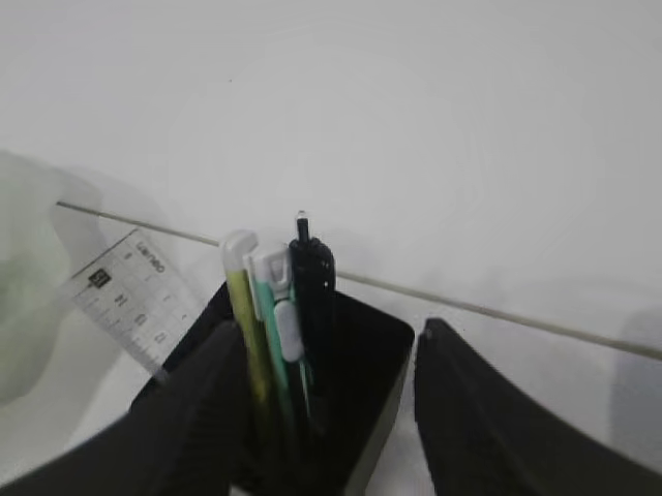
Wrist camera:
distance from the holder at (363, 412) to the yellow-green stick at (242, 309) (centimetres) = 5.8
3D distance between the black pen at (313, 279) and the point at (430, 381) (centimetres) = 8.3
the white-and-teal knife at (276, 309) range from camera (centimetres) = 18.6
range the point at (439, 349) to the white-and-teal knife at (276, 309) (centimetres) = 9.5
the black pen at (313, 279) depth estimate (centimetres) = 18.2
true distance the point at (47, 67) to the point at (186, 207) (centimetres) = 23.4
estimated depth of the point at (194, 165) (centimetres) = 37.9
